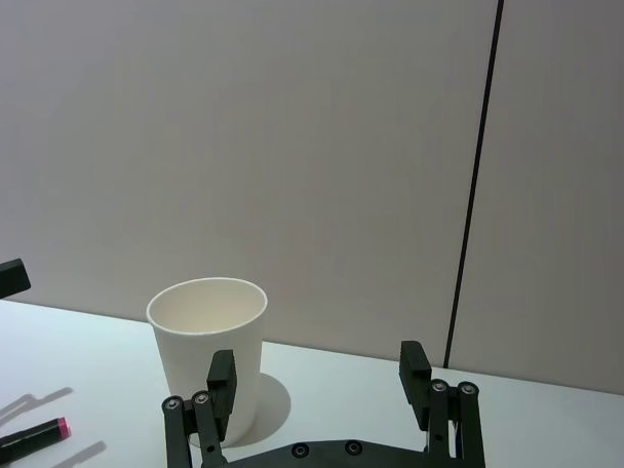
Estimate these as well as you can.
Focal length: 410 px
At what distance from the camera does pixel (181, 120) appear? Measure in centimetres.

Pixel (181, 120) sits about 38.1 centimetres away.

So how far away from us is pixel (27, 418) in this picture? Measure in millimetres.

Looks like 343 millimetres.

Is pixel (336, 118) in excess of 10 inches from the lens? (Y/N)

Y

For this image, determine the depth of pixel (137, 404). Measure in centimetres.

35.7 centimetres or so.

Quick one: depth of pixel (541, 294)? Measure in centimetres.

Somewhere near 35.8 centimetres.

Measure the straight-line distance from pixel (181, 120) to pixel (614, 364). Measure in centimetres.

45.7 centimetres

